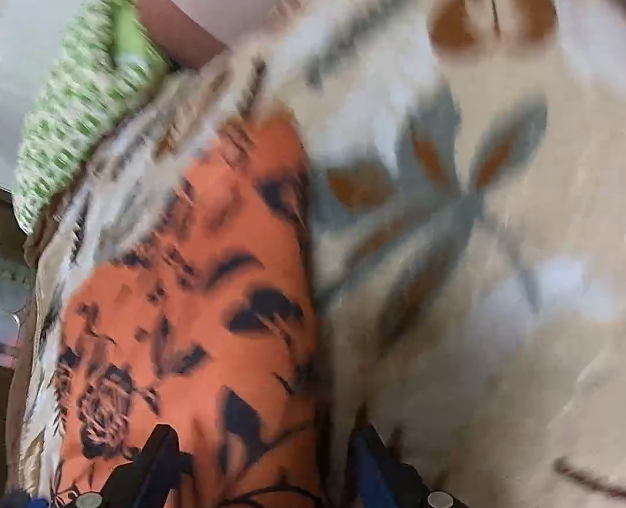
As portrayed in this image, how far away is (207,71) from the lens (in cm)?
46.3

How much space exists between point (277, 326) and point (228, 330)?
2.1cm

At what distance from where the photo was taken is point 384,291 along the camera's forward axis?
0.163m

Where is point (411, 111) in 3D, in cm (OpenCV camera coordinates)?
(6.2, -9.0, 20.6)

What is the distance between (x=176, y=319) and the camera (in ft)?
0.547

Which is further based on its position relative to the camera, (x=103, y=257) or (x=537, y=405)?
(x=103, y=257)

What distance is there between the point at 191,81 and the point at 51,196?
0.356 m

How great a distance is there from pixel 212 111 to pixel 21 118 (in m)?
0.930

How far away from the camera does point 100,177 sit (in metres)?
0.521

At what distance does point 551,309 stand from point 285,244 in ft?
0.365

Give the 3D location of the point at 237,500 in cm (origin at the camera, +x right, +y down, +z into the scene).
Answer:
(-2.4, 8.4, 10.0)

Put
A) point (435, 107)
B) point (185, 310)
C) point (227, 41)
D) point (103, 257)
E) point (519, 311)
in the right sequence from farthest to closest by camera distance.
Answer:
point (227, 41)
point (103, 257)
point (435, 107)
point (185, 310)
point (519, 311)

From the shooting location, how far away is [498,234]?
5.60 inches

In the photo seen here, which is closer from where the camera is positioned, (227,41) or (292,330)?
(292,330)

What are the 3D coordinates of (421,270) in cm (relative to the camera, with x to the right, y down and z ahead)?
(4.9, 0.6, 15.7)

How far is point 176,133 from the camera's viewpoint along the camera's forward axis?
16.44 inches

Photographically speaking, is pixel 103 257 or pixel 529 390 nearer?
pixel 529 390

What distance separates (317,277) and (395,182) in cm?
6.7

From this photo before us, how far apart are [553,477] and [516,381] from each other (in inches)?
1.52

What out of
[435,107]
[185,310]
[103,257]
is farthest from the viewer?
[103,257]

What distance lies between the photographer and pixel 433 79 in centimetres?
20.8

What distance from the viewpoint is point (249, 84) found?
351 millimetres

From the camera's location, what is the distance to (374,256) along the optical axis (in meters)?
0.176
